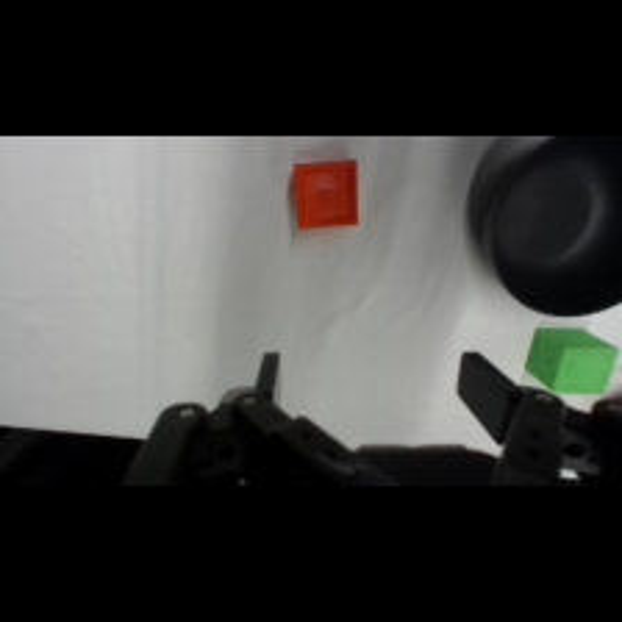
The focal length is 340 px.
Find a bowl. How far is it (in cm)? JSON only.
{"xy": [553, 229], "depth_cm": 35.5}
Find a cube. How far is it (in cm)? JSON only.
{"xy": [326, 192], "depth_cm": 29.9}
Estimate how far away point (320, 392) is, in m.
0.429
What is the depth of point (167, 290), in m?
0.382
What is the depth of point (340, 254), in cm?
36.8
